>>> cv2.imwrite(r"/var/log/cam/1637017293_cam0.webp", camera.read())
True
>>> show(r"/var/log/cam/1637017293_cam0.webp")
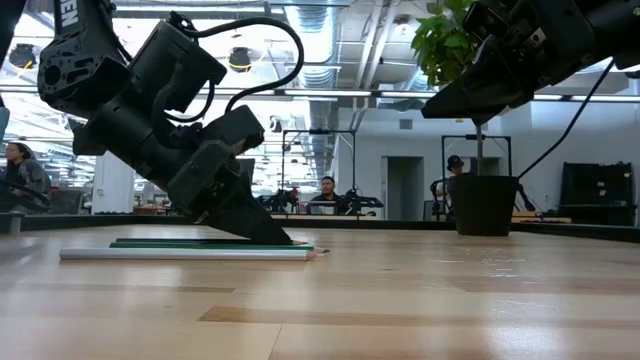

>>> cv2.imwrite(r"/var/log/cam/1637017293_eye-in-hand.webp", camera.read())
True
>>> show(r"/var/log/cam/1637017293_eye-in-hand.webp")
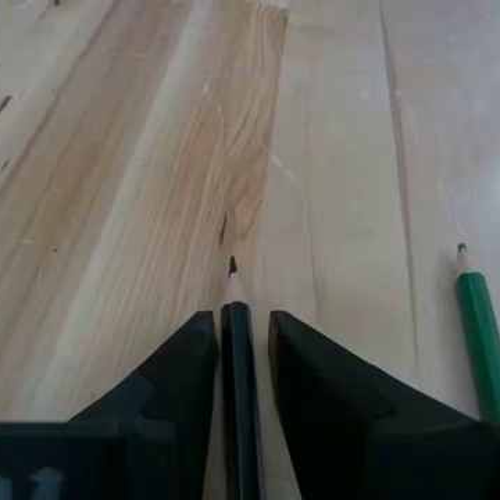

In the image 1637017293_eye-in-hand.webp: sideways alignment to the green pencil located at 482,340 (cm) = right: 4.7
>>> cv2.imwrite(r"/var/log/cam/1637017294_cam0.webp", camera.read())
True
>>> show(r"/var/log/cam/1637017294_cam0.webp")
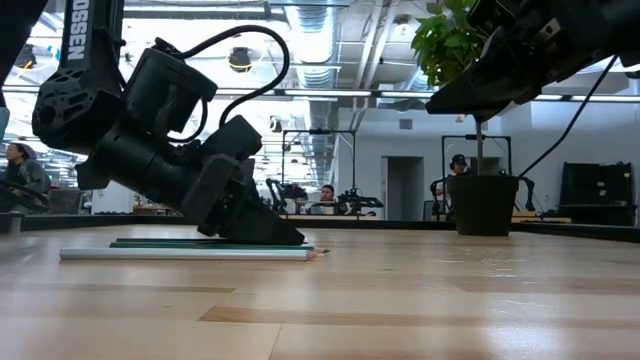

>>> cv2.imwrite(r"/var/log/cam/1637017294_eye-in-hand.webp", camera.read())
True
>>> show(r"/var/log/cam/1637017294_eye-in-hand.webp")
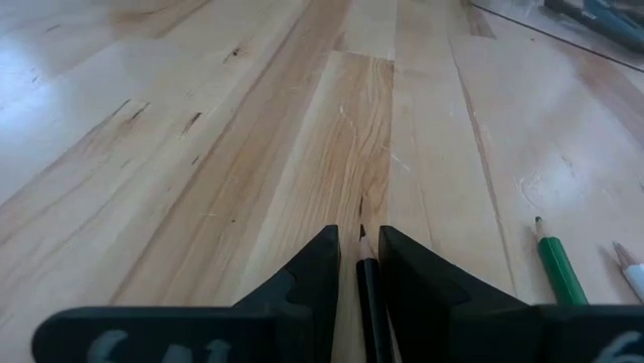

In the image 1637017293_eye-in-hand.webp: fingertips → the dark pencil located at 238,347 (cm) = 2.4
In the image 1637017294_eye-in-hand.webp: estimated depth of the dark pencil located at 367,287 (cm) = 10.1
